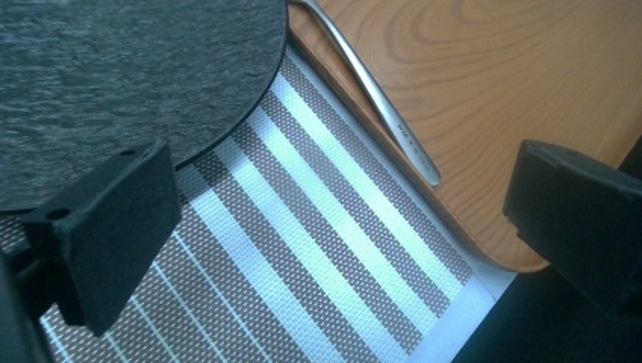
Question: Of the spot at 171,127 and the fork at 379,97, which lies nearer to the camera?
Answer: spot at 171,127

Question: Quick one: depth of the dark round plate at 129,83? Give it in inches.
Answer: 5.7

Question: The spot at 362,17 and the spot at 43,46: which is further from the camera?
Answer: spot at 362,17

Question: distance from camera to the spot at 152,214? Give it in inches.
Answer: 2.9

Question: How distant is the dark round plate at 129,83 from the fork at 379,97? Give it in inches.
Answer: 4.9

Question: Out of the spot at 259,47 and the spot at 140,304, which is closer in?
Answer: spot at 140,304

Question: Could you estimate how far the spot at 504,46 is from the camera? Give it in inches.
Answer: 9.2

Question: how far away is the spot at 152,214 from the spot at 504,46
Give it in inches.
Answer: 10.1

